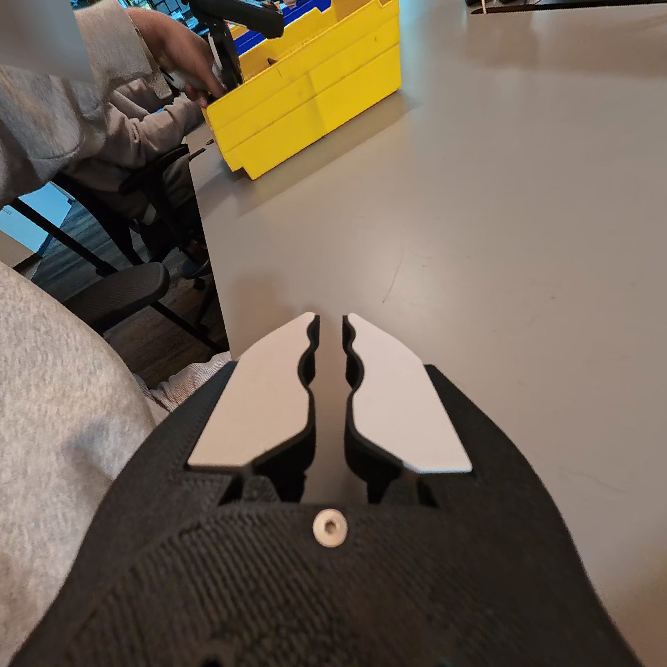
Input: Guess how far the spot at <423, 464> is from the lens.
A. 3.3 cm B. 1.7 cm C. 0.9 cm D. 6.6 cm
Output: D
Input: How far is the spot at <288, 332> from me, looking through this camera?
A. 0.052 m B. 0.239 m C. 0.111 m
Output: C
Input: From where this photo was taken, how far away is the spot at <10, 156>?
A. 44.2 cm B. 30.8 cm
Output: B
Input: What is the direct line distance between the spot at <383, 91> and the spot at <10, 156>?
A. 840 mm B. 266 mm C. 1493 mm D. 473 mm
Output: D
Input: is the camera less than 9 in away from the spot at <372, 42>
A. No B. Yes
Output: A
